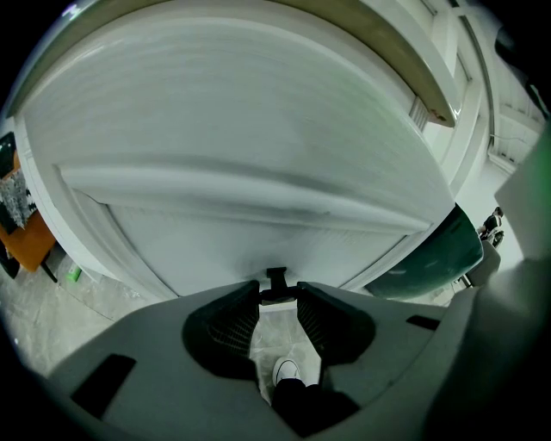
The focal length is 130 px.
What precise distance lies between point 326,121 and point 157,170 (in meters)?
0.074

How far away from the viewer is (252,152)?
0.047 m

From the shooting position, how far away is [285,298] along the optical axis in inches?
3.75

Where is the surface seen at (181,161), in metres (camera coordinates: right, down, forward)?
(-0.038, -0.024, 0.044)

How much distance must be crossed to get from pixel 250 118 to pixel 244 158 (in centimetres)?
1.5

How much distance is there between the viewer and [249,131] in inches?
1.66

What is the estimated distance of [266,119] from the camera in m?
0.040

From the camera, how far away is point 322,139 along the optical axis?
47 mm

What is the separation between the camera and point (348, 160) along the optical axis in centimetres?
5.5

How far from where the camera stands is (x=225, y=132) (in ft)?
0.134

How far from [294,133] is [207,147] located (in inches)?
1.32

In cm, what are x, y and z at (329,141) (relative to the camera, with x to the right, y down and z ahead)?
(2.3, -3.3, 4.8)

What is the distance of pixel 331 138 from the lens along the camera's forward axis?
0.153 feet

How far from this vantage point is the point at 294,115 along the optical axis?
4.0 cm

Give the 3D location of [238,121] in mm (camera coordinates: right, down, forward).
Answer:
(-13, -35, 39)
